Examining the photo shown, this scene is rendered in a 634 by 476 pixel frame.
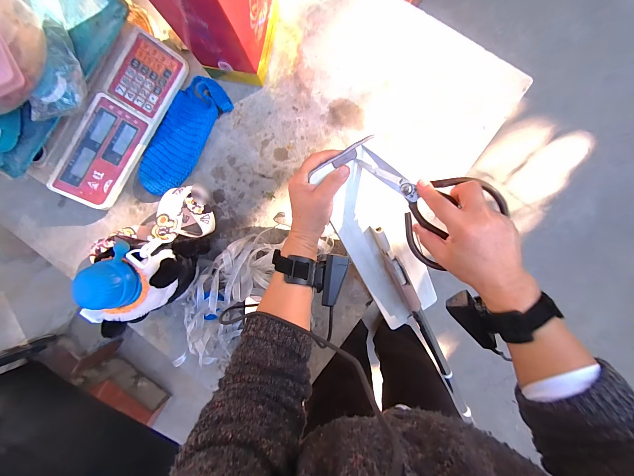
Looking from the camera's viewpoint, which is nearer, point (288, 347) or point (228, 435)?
point (228, 435)

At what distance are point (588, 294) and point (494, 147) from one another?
0.683m

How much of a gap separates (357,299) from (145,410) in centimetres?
119.4

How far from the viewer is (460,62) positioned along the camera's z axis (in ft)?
1.586

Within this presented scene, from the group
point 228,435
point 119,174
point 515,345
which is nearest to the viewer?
point 228,435

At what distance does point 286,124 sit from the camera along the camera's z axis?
519 mm

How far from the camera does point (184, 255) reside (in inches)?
18.65

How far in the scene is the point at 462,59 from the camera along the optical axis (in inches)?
19.03

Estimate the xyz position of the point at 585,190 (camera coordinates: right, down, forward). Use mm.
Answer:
(1035, -182, 1076)

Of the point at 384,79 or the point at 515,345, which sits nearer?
the point at 515,345

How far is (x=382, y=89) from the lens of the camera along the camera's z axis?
505 millimetres

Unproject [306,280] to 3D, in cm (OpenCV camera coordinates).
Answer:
(-1.4, 5.4, 35.7)

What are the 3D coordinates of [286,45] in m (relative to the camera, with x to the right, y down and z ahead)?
(-0.058, -0.361, 0.519)

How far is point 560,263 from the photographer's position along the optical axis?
43.92 inches

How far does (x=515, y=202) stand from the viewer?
3.715ft

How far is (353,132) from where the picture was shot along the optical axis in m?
0.507

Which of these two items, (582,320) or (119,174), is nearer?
(119,174)

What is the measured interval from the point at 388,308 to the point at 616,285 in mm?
1158

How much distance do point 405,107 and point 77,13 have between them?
572mm

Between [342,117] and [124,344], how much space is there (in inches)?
57.84

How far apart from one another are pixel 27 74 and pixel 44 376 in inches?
38.36

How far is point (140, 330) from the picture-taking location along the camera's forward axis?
0.546m

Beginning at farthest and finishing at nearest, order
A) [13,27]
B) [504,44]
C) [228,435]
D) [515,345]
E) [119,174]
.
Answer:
[504,44] → [119,174] → [13,27] → [515,345] → [228,435]
